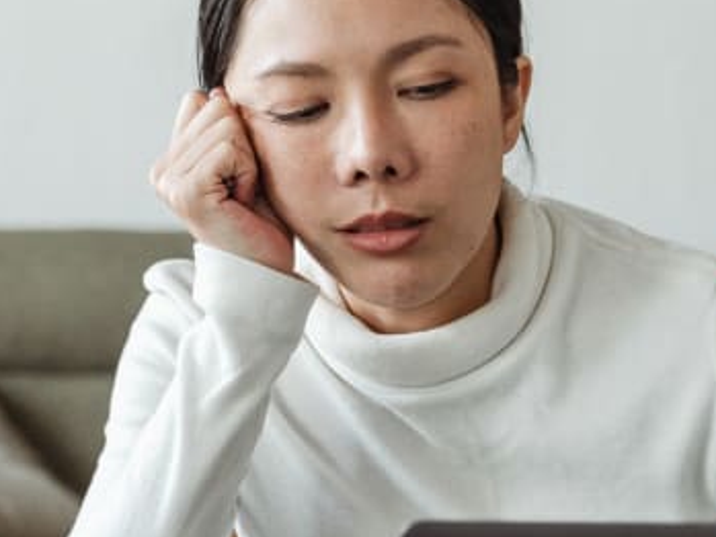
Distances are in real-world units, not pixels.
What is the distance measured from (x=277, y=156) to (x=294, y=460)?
0.64 ft

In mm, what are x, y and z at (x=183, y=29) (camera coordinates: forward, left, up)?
(3902, 297, 407)

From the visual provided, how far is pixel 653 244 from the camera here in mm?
1505

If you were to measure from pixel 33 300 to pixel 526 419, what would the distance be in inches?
87.9

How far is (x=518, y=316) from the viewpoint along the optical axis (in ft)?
4.68

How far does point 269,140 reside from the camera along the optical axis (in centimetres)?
139

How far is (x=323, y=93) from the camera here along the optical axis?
138cm

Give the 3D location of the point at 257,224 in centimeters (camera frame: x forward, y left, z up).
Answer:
(138, 6, 3)

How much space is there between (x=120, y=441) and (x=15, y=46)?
2.56m

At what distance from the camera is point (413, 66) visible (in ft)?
4.51

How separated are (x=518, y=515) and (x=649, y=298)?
0.16 metres

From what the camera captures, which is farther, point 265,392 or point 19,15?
point 19,15

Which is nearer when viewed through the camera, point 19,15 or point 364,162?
point 364,162

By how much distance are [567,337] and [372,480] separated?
0.15m

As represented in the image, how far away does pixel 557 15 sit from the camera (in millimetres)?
3931

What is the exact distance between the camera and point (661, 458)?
4.72ft

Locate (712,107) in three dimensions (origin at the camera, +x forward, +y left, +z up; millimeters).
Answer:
(3938, -592, 269)

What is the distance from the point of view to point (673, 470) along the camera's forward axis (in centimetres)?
144

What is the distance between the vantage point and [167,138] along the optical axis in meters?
3.89
